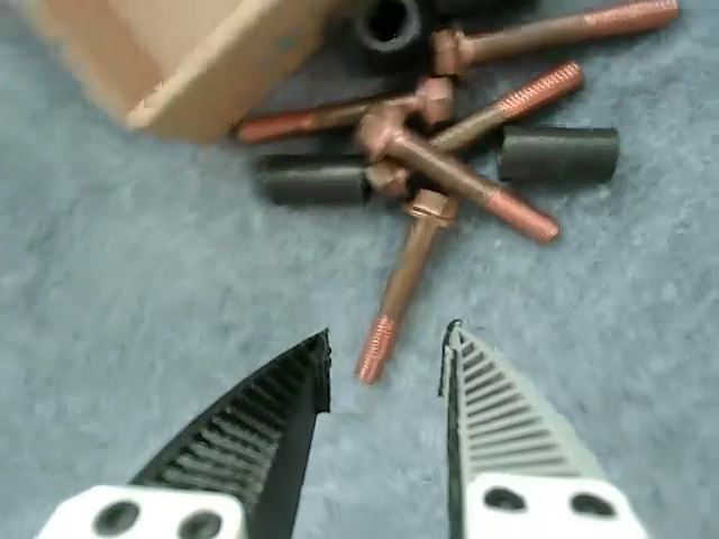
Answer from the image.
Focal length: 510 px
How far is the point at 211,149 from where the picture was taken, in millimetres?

approximately 191 mm

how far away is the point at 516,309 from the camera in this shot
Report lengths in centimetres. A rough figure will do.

approximately 18 cm

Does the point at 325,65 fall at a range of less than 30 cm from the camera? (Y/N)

Y

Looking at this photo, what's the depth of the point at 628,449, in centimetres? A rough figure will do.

approximately 18 cm

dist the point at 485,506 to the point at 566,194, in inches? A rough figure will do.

approximately 5 in

